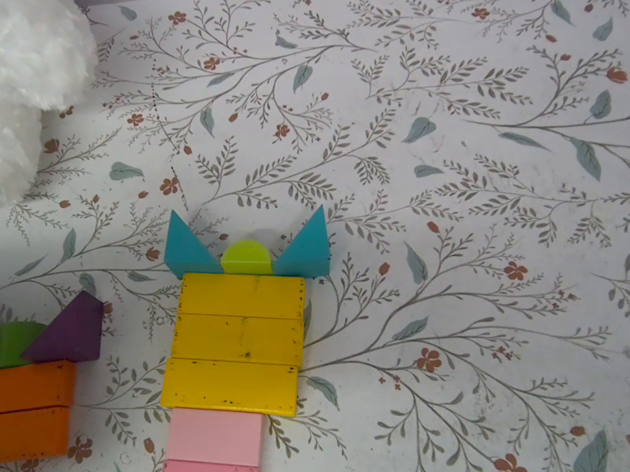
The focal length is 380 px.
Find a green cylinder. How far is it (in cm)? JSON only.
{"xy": [17, 341], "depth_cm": 27.5}
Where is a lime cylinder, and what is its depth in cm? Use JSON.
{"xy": [246, 257], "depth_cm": 26.6}
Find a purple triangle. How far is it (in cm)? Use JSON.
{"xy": [67, 329], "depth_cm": 26.0}
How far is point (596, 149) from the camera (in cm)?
30.3
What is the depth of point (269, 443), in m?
0.251
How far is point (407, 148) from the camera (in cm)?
31.9
